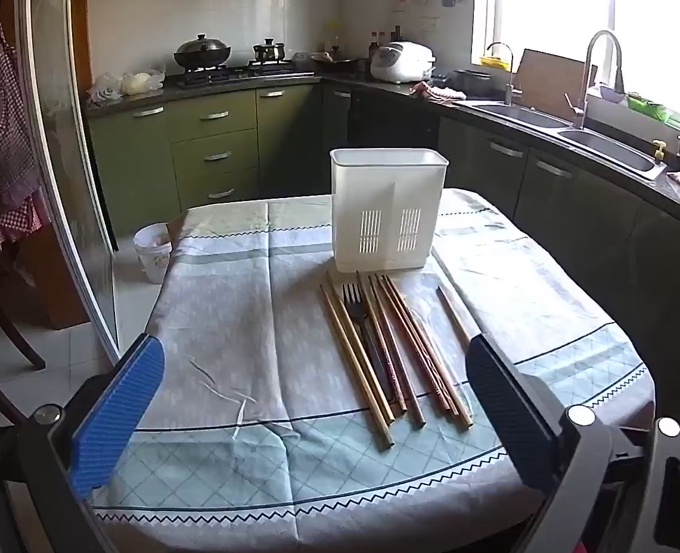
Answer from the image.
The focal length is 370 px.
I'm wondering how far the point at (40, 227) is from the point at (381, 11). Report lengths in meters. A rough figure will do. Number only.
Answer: 2.2
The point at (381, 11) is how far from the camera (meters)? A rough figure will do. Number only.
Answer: 1.8
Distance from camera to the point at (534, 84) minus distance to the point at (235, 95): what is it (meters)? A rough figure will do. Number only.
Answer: -0.3
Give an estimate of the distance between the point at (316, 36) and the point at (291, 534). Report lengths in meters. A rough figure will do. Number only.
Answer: 2.7
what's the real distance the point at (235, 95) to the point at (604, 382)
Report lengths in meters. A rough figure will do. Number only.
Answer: 1.9
